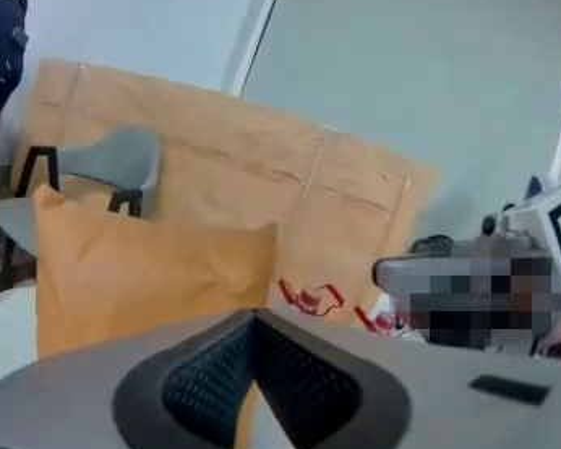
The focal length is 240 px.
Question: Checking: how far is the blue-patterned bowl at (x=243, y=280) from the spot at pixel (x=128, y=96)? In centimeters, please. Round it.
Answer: blue-patterned bowl not visible

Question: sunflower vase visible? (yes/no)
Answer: no

Question: From the grey chair at (x=109, y=169), how far is the spot at pixel (x=65, y=83)? In centimeters, please. Round it.
Answer: approximately 61 cm

